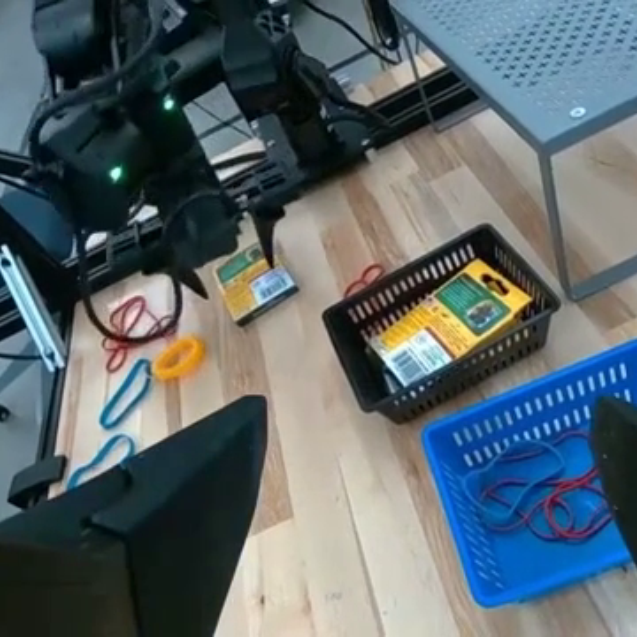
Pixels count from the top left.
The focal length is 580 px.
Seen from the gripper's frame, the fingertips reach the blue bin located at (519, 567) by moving 7.5 cm to the right, 20.2 cm down and 17.3 cm forward.
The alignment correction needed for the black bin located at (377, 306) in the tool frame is 1.0 cm to the left and 10.0 cm down.
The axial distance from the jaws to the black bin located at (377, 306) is 35.2 cm.
